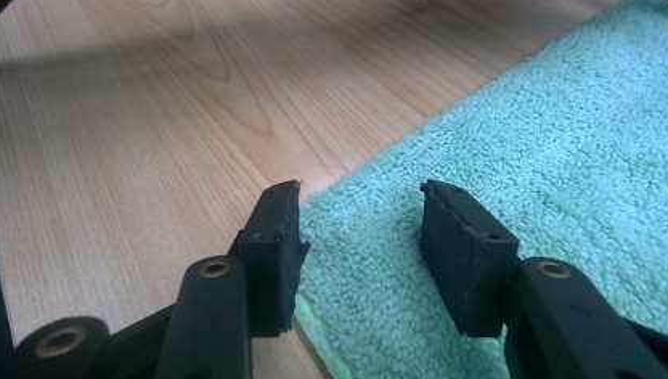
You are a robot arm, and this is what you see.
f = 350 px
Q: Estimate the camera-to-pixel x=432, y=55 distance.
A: I'd say 0.163 meters.
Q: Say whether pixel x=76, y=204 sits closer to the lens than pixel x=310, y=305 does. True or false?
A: False
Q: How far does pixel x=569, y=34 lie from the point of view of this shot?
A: Close to 0.169 meters.
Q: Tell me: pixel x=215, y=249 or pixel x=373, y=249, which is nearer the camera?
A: Pixel x=373, y=249 is closer.
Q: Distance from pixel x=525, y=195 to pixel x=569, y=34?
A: The distance is about 0.118 meters.
